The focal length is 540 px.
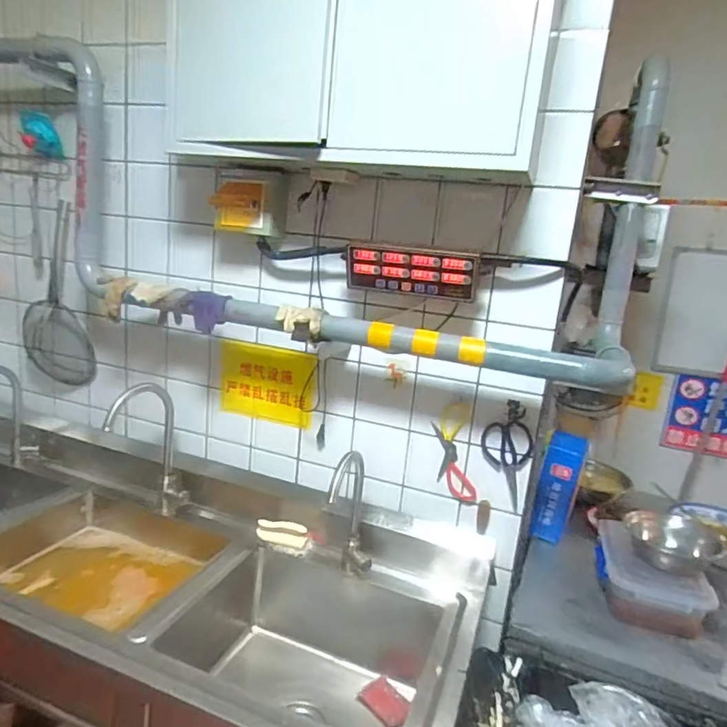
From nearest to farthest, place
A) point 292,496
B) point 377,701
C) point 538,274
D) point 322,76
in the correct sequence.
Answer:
point 322,76 < point 538,274 < point 377,701 < point 292,496

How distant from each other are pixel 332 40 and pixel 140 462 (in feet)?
4.54

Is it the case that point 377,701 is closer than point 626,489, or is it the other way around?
point 377,701

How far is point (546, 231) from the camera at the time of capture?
110.7cm

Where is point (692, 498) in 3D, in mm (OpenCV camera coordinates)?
(1141, 466, 1860)

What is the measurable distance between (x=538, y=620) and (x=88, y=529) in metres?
1.19

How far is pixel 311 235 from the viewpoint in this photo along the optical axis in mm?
1277

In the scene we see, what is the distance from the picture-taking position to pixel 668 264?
5.669ft

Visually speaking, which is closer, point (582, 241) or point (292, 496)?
point (292, 496)

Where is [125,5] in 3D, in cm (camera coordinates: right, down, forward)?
(-60.0, -90.4, 135.4)

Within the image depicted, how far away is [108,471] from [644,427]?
5.929 ft

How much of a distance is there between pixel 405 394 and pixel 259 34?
80.8 cm

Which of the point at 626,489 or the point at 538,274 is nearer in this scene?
the point at 538,274

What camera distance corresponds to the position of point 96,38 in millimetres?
1403

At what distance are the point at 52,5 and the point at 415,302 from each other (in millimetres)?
1255

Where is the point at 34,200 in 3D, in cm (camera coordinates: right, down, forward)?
(-96.0, -47.5, 156.7)

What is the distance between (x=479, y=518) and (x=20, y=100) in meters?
1.79

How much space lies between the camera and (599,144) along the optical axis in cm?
160.2

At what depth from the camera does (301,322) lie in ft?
3.80

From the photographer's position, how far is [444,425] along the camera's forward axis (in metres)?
1.26

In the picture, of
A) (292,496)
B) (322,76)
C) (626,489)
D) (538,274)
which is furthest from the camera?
(626,489)

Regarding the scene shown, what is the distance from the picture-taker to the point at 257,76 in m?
1.06

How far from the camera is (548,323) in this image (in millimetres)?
1131
